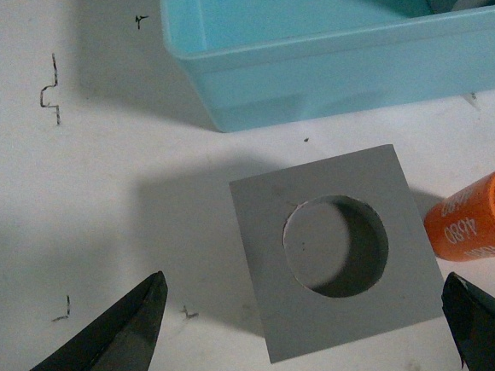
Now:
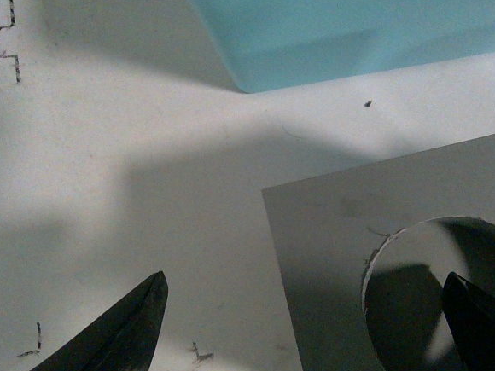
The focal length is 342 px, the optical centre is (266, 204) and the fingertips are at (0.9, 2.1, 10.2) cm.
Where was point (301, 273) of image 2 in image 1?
[250, 228]
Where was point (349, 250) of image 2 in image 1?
[276, 213]
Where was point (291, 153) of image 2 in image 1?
[254, 172]
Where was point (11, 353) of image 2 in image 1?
[46, 318]
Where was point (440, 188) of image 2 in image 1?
[326, 180]
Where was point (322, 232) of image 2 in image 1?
[262, 205]
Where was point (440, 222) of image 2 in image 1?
[330, 201]
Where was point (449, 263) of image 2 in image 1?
[337, 224]
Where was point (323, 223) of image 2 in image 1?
[262, 200]
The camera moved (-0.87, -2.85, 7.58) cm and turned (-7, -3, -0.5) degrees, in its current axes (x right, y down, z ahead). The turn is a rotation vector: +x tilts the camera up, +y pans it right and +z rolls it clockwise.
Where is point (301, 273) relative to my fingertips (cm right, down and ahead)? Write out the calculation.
In image 1: (250, 228)
Lens distortion: small
With the camera's turn undone = (250, 228) rotated by (7, 3, 0.5) degrees = (268, 186)
Shift in y = 186 - 273 = -87 px
Pixels from centre = 186 - 204 = -18 px
Depth = (focal length · move down - pixels from centre · move ahead) / shift = (342 · (-2.85) - (-18) · 7.58) / (-87) = (-974.7 - (-136.44)) / (-87) = -838.26 / (-87) = 9.6 cm
Right of the camera = (x - centre x) · depth / focal length = (301 - 266) · 9.6 / 342 = 1.0 cm
Down from the camera = (y - centre y) · depth / focal length = (273 - 204) · 9.6 / 342 = 1.9 cm
From the fingertips = (right, down, depth) - fingertips = (1.0, 1.9, 9.6) - (0.9, 2.1, 10.2) = (0.1, -0.2, -0.6) cm
Between the fingers? yes
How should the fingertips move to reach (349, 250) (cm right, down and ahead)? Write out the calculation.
In image 1: (276, 213)
Lens distortion: small
With the camera's turn undone = (276, 213) rotated by (7, 3, 0.5) degrees = (294, 171)
Shift in y = 171 - 250 = -79 px
Pixels from centre = 171 - 204 = -33 px
Depth = (focal length · move down - pixels from centre · move ahead) / shift = (342 · (-2.85) - (-33) · 7.58) / (-79) = (-974.7 - (-250.14)) / (-79) = -724.56 / (-79) = 9.2 cm
Right of the camera = (x - centre x) · depth / focal length = (349 - 266) · 9.2 / 342 = 2.2 cm
Down from the camera = (y - centre y) · depth / focal length = (250 - 204) · 9.2 / 342 = 1.2 cm
From the fingertips = (right, down, depth) - fingertips = (2.2, 1.2, 9.2) - (0.9, 2.1, 10.2) = (1.3, -0.9, -1.0) cm
Between the fingers? maybe
